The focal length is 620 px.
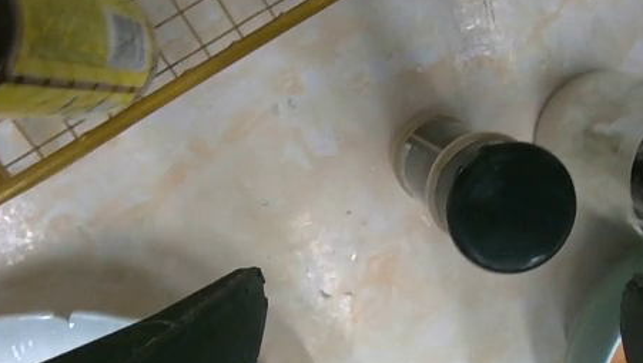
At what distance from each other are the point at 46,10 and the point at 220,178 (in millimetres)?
143

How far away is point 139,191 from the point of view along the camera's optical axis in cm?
27.4

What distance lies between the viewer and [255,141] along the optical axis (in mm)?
273

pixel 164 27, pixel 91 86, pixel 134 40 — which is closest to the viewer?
pixel 91 86

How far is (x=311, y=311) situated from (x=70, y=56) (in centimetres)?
17.4

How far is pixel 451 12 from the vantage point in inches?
10.44

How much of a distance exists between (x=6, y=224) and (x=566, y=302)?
0.256m

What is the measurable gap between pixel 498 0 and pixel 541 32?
0.025 metres

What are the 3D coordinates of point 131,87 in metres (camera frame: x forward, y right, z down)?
(0.198, -0.055, -0.028)

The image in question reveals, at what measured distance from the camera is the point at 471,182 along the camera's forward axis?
175mm

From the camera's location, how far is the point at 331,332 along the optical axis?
294 millimetres

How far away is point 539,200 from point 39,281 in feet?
0.693

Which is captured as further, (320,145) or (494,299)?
(494,299)

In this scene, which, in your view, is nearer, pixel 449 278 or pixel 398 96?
pixel 398 96

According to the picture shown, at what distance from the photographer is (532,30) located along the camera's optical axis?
0.269 metres

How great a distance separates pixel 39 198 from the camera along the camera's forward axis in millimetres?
272

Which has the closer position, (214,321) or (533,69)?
(214,321)

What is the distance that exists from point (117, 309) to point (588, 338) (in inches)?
8.09

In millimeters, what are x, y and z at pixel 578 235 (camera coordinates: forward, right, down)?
(291, 128, 27)

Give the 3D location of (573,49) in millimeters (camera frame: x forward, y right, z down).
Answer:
(272, 116, -62)

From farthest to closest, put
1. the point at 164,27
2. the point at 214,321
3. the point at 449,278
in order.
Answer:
1. the point at 449,278
2. the point at 164,27
3. the point at 214,321

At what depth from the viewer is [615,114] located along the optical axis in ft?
0.709

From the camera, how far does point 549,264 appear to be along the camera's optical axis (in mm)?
294
